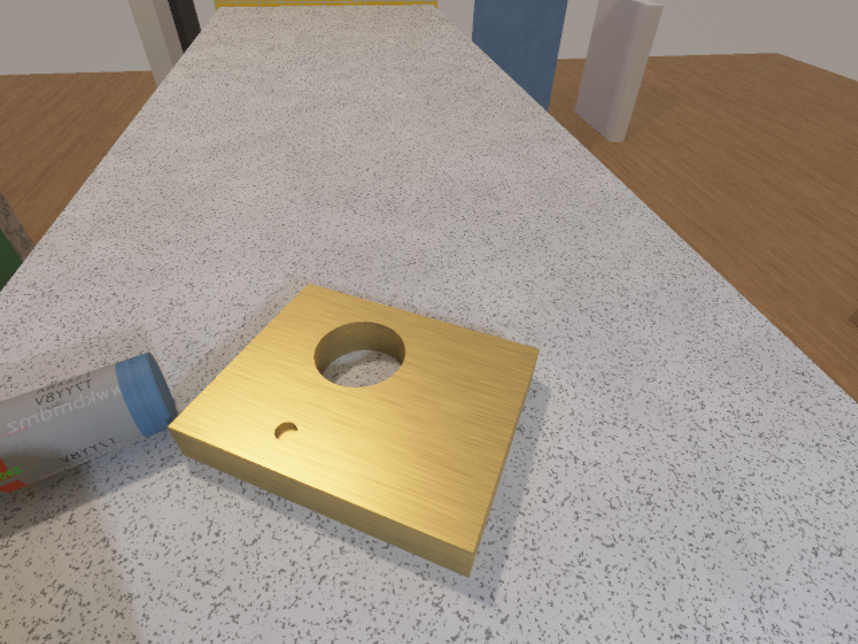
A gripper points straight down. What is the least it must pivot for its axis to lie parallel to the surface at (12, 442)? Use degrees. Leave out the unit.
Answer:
45
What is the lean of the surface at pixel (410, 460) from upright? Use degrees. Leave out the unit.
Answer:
90
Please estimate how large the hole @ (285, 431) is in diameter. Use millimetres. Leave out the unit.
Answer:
11
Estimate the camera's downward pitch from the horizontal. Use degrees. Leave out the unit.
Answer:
42
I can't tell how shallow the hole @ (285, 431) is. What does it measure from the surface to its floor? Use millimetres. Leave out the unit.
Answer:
5
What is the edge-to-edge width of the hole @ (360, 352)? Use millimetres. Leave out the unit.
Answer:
53
